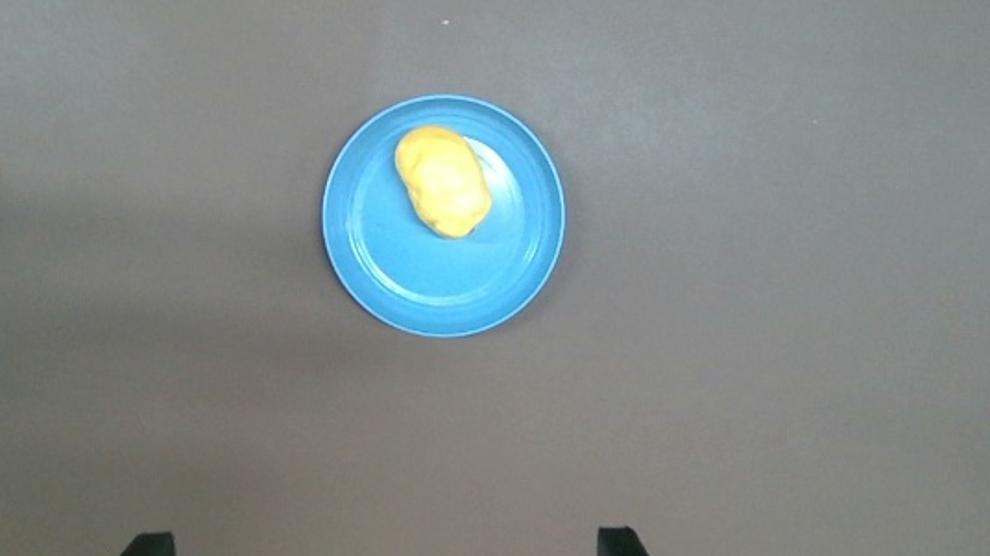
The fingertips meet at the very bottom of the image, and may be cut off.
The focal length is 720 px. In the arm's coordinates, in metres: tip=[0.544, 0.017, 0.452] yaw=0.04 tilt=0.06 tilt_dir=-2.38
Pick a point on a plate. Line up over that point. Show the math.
Plate: at (466, 281)
Where the gripper would land: (440, 270)
Error right in the image ≈ 0.023 m
Error up in the image ≈ -0.009 m
Image right, in the arm's axes = (cos(yaw), sin(yaw)) = (cos(0.04), sin(0.04)) = (0.999, 0.040)
Image up, in the arm's axes = (-sin(yaw), cos(yaw)) = (-0.040, 0.999)
Move = error right × image right + error up × image up = 0.023 × (0.999, 0.040) + (-0.009) × (-0.040, 0.999) = (0.023, -0.008) m
Goal = tip + move = (0.544, 0.017) + (0.023, -0.008) = (0.567, 0.009) m
Distance to move = √(0.023² + (-0.008)²) = 0.024 m
Lined up already (within 0.02 m)? 0.024 ≥ 0.02, so no
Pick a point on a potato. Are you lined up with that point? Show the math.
Potato: at (444, 180)
Where the gripper would land: (440, 270)
Error right in the image ≈ 0.006 m
Error up in the image ≈ 0.077 m
Image right, in the arm's axes = (cos(yaw), sin(yaw)) = (cos(0.04), sin(0.04)) = (0.999, 0.040)
Image up, in the arm's axes = (-sin(yaw), cos(yaw)) = (-0.040, 0.999)
Move = error right × image right + error up × image up = 0.006 × (0.999, 0.040) + 0.077 × (-0.040, 0.999) = (0.003, 0.077) m
Goal = tip + move = (0.544, 0.017) + (0.003, 0.077) = (0.547, 0.094) m
Distance to move = √(0.003² + 0.077²) = 0.077 m
Lined up (within 0.02 m)? 0.077 ≥ 0.02, so no
